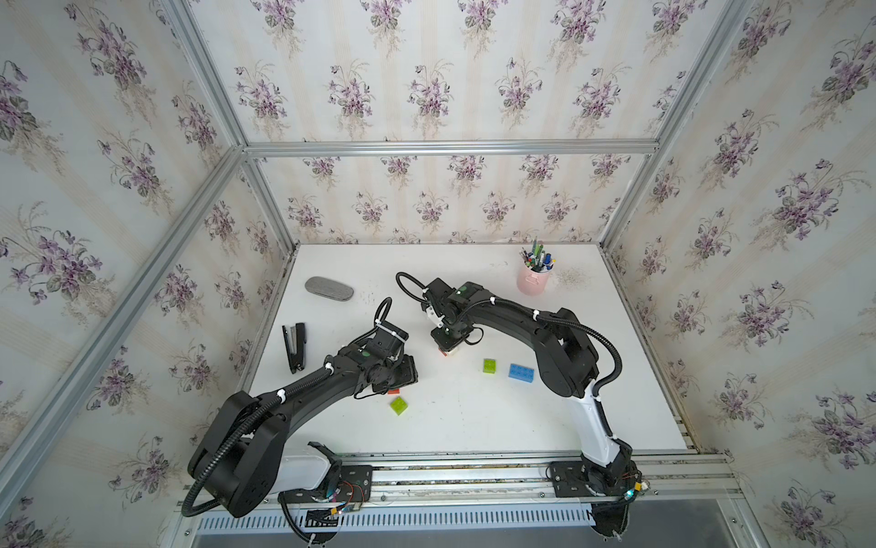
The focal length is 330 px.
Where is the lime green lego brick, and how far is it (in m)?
(398, 405), 0.840 m
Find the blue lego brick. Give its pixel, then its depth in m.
(516, 371), 0.897 m
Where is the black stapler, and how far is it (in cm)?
(295, 335), 95.2 cm
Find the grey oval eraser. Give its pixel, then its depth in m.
(327, 287), 1.046 m
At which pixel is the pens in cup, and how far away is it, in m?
(537, 260), 1.058 m
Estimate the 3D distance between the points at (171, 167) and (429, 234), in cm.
74.3
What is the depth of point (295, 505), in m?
0.719
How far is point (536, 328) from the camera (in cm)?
56.2
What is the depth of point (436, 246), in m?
1.237
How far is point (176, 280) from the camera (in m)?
0.737
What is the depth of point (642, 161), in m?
1.016
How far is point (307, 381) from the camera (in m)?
0.515
